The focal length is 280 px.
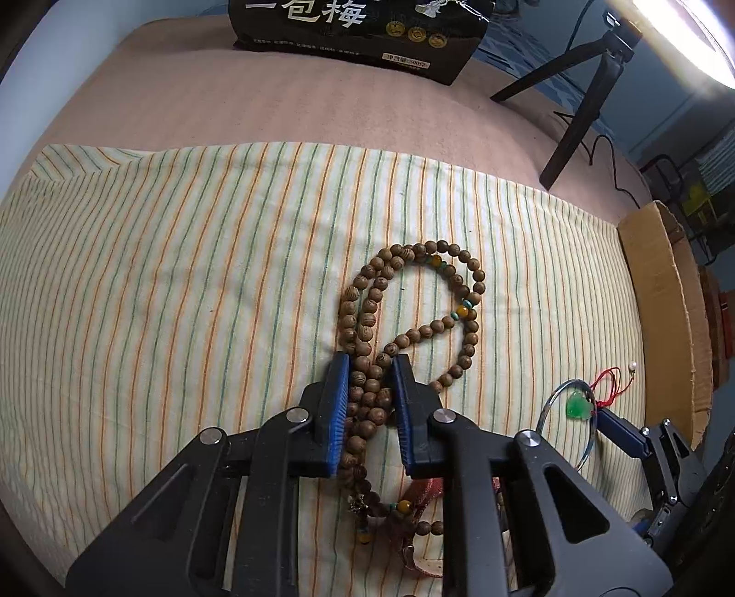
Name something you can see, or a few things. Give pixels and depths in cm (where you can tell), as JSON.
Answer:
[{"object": "long wooden bead necklace", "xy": [414, 294]}, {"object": "striped cloth", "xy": [184, 276], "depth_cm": 11.3}]

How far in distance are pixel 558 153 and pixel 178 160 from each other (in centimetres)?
30.0

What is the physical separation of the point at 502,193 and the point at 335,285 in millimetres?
138

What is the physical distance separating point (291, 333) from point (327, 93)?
181 millimetres

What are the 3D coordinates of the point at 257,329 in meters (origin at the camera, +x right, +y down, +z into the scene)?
(-0.048, 0.017, 0.115)

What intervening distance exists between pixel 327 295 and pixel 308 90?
16.7 centimetres

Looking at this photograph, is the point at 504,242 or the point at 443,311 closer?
the point at 443,311

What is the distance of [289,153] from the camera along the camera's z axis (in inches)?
5.73

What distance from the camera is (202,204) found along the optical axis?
125 mm

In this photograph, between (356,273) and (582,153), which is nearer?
(356,273)

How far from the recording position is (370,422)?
0.355ft

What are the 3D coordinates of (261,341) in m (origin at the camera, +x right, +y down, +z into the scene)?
(-0.046, 0.022, 0.114)

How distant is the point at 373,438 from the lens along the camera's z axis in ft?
0.366

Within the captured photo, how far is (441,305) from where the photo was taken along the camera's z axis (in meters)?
0.139

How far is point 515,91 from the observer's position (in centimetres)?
22.8

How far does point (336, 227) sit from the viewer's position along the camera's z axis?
0.138 metres

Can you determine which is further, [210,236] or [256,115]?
[256,115]

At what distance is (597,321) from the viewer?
6.55 inches
